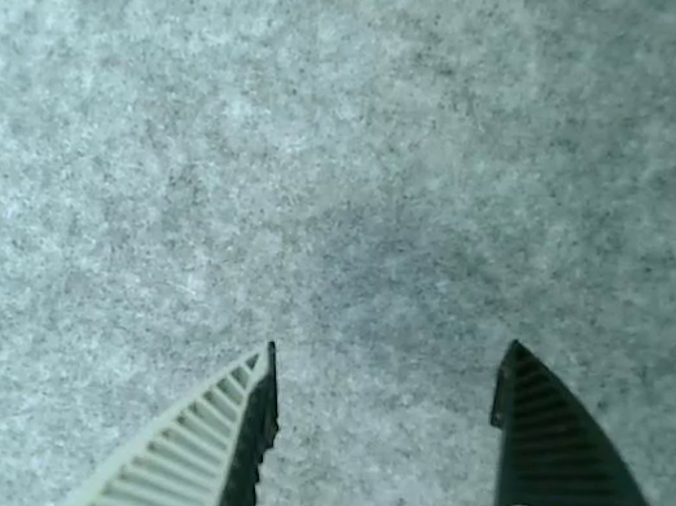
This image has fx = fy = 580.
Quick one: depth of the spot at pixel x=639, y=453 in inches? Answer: 5.7 inches
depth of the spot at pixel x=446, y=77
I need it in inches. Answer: 5.3 inches
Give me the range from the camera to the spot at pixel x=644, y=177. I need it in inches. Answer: 5.3 inches
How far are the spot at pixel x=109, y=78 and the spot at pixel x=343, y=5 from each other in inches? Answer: 2.2 inches
